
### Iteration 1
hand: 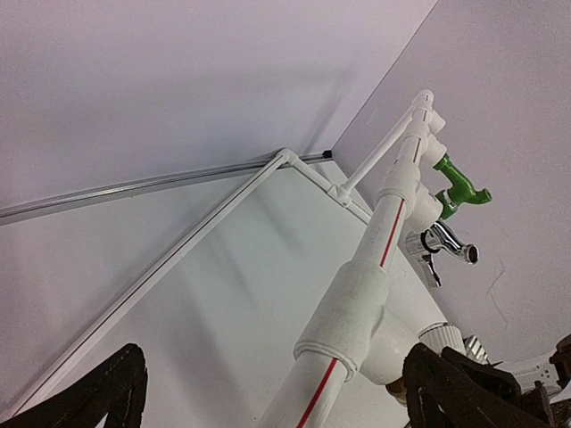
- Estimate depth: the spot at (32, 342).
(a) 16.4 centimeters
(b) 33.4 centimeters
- b
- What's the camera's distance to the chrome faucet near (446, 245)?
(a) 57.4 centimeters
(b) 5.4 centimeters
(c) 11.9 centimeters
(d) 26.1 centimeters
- d
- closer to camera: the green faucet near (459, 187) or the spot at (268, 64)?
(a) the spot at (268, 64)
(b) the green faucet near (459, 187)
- b

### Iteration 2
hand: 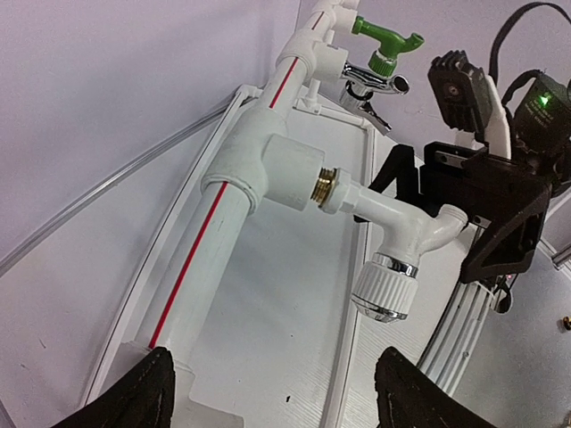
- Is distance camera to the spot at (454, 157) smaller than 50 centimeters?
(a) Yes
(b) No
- a
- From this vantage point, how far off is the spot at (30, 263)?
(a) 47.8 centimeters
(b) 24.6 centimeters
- a

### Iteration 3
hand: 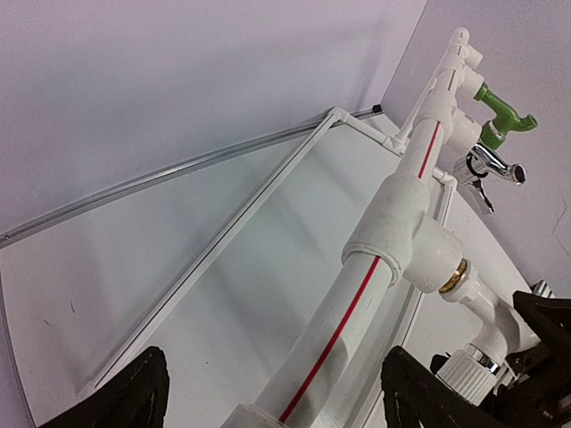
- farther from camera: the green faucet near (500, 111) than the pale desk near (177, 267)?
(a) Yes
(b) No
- b
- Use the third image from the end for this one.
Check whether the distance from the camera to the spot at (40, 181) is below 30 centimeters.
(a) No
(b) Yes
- a

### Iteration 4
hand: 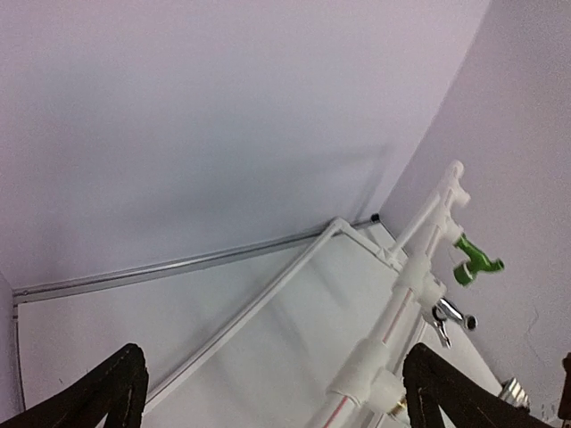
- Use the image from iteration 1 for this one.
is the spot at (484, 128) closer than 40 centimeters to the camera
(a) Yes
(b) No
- b
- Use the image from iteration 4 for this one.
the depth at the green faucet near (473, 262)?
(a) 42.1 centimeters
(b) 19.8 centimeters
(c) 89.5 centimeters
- a
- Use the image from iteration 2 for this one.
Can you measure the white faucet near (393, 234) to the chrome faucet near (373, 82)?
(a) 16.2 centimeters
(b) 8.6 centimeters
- a
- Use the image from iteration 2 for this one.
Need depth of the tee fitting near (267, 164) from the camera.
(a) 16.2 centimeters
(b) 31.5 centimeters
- a
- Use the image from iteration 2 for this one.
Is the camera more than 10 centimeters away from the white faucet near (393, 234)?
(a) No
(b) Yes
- b
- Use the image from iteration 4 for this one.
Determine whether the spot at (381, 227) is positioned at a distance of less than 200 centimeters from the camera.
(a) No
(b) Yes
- b
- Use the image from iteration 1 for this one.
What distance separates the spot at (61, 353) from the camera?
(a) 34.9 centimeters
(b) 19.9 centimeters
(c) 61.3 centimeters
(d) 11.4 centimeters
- a
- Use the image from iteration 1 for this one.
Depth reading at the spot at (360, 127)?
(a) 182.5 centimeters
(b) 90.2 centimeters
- b
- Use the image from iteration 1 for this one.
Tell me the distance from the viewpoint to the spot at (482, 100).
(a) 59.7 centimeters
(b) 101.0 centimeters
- a
